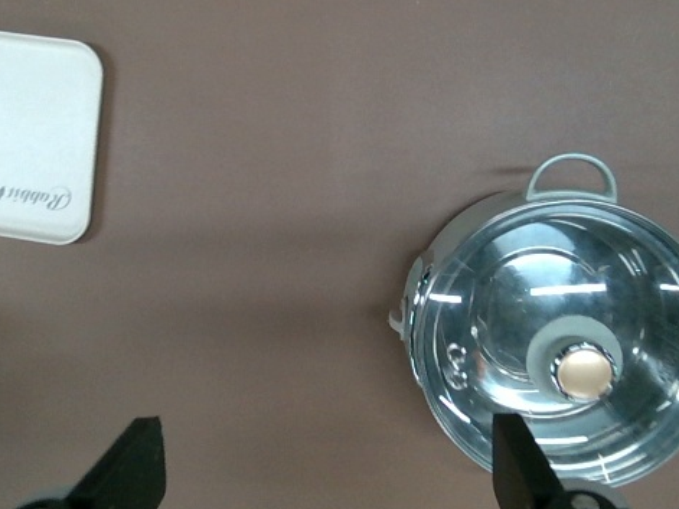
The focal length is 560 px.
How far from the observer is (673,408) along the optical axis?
1.492 feet

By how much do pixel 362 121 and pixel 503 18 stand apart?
17.4cm

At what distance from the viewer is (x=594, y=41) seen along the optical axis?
1.717 ft

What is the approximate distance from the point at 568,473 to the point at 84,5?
2.167 ft

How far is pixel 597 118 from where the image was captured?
0.53 metres

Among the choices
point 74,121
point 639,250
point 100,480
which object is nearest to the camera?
point 100,480

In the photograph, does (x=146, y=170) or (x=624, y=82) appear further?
(x=146, y=170)

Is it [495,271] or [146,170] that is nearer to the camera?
[495,271]

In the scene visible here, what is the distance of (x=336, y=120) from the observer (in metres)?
0.57

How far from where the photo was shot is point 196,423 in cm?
64.3

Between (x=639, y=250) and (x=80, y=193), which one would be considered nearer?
(x=639, y=250)

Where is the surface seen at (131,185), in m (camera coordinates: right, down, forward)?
(-0.225, -0.076, 0.611)

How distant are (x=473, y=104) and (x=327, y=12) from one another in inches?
6.90

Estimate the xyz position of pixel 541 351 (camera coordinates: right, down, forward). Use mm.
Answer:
(152, 73, 417)

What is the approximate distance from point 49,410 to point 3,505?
13.6cm

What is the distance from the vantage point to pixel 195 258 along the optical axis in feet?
2.02

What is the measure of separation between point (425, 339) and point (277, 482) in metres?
0.28

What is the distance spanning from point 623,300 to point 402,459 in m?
0.29

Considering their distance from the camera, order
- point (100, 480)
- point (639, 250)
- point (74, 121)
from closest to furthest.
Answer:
point (100, 480)
point (639, 250)
point (74, 121)

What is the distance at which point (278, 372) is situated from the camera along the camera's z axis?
2.037 feet

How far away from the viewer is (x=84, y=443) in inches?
26.24

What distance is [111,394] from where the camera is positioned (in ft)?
2.14

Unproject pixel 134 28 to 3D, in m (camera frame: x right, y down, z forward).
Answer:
(-0.216, -0.240, 0.584)
